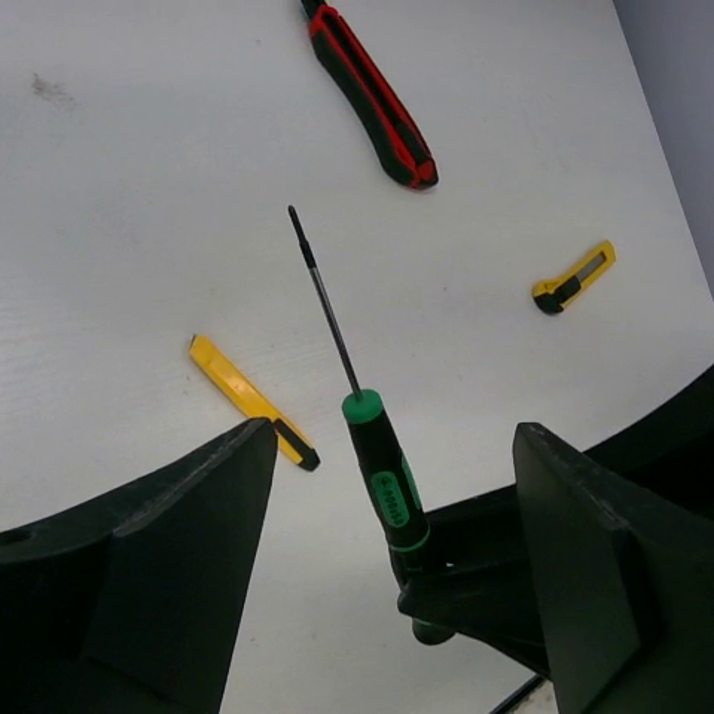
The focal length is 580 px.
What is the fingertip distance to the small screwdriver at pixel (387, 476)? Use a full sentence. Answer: The small screwdriver at pixel (387, 476) is located 1.2 cm from the end effector's fingertips.
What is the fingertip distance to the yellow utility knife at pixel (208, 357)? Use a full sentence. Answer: The yellow utility knife at pixel (208, 357) is located 20.3 cm from the end effector's fingertips.
